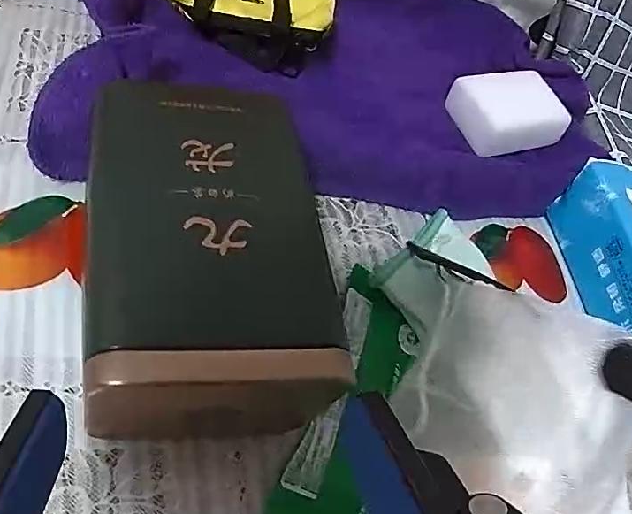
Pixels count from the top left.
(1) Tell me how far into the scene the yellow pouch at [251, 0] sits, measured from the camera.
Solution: 32.3cm
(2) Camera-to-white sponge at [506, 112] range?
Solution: 33.5cm
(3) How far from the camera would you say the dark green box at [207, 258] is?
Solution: 16.0cm
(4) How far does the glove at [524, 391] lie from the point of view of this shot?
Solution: 20.6cm
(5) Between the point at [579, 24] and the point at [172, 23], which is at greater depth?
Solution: the point at [579, 24]
